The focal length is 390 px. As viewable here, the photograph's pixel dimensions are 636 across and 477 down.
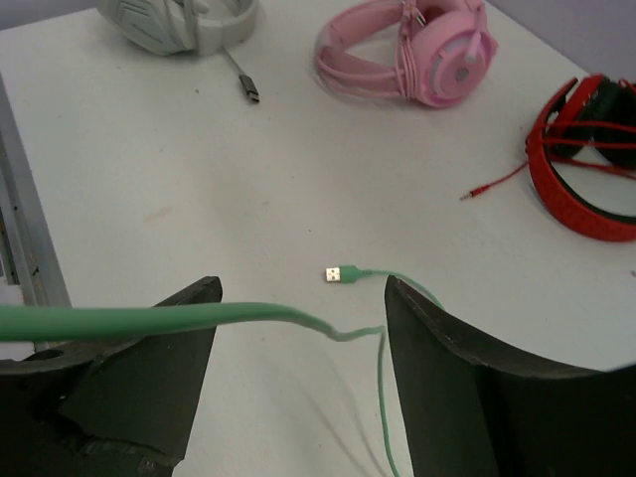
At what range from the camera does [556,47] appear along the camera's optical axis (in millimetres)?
566

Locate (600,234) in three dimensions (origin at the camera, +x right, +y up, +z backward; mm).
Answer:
(284, 10, -387)

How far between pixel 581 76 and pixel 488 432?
2.096 feet

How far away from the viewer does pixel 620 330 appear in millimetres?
352

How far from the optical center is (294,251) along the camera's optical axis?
38.2 cm

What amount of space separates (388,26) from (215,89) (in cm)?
25.7

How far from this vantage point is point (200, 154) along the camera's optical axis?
1.446 ft

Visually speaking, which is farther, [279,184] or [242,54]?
[242,54]

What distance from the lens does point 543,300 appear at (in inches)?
14.35

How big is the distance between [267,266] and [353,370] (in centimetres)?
12.3

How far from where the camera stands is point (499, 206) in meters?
0.42

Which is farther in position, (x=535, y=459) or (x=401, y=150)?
(x=401, y=150)

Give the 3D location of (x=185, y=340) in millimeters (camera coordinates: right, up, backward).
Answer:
(-38, -27, -110)

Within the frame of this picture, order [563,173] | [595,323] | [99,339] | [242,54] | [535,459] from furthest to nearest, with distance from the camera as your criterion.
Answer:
[242,54], [563,173], [595,323], [99,339], [535,459]

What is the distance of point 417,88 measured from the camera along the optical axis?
1.483 ft

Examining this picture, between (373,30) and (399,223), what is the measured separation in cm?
30.5

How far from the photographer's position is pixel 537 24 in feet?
1.89

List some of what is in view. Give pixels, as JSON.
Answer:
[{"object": "cable", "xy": [200, 318]}]
